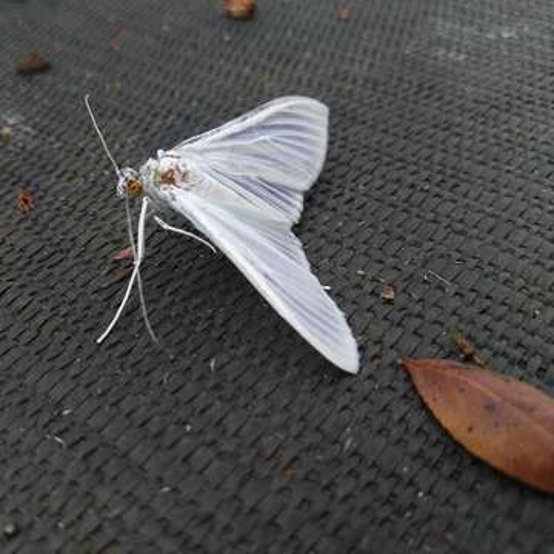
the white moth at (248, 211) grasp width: 1.4 in
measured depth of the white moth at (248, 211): 3.7 in
